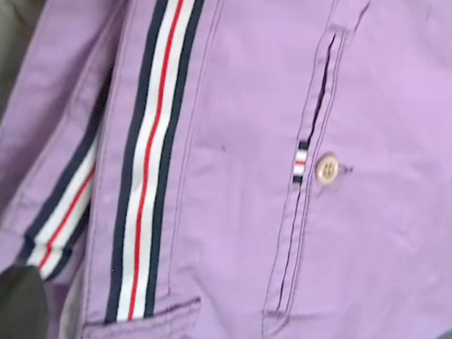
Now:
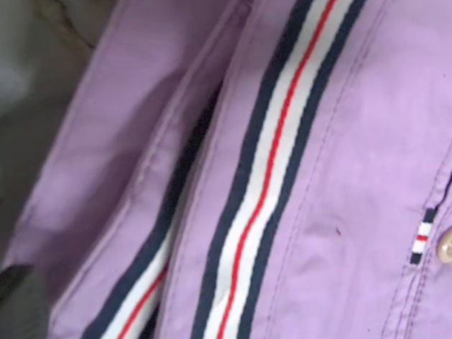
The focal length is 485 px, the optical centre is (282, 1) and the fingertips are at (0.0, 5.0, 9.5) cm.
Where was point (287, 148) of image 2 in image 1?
[172, 81]
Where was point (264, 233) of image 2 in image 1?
[164, 142]
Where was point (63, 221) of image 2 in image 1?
[23, 139]
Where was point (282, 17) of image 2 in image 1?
out of view
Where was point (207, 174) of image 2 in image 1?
[115, 96]
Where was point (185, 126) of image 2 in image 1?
[102, 71]
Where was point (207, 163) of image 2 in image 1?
[115, 89]
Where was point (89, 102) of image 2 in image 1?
[34, 59]
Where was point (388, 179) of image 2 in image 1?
[261, 113]
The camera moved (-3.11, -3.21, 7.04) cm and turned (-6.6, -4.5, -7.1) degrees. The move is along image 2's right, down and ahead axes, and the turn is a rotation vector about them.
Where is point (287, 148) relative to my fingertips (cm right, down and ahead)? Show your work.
In image 1: (172, 81)
Lens distortion: small
Without the rotation = (172, 81) rotated by (6.6, 4.5, 7.1) degrees = (207, 12)
Parallax in y = 12 - 148 = -136 px
Pixels from centre = 12 - 1 = 11 px
Depth = (focal length × move down - pixels from centre × move ahead) / parallax = (485 × (-3.21) - 11 × 7.04) / (-136) = (-1556.85 - 77.44) / (-136) = -1634.29 / (-136) = 12.0 cm
Right of the camera ≈ 0.1 cm
Down from the camera ≈ 3.4 cm
From the fingertips = (right, down, depth) - fingertips = (0.1, 3.4, 12.0) - (0.0, 5.0, 9.5) = (0.1, -1.6, 2.5) cm
If I closed now, would that point be between the fingertips? no
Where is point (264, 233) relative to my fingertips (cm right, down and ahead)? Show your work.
In image 1: (164, 142)
Lens distortion: small
Without the rotation = (164, 142) rotated by (6.6, 4.5, 7.1) degrees = (194, 69)
Parallax in y = 69 - 233 = -164 px
Pixels from centre = 69 - 1 = 68 px
Depth = (focal length × move down - pixels from centre × move ahead) / parallax = (485 × (-3.21) - 68 × 7.04) / (-164) = (-1556.85 - 478.72) / (-164) = -2035.57 / (-164) = 12.4 cm
Right of the camera ≈ -0.4 cm
Down from the camera ≈ 5.5 cm
From the fingertips = (right, down, depth) - fingertips = (-0.4, 5.5, 12.4) - (0.0, 5.0, 9.5) = (-0.4, 0.5, 2.9) cm
If I closed now, would that point be between the fingertips? no
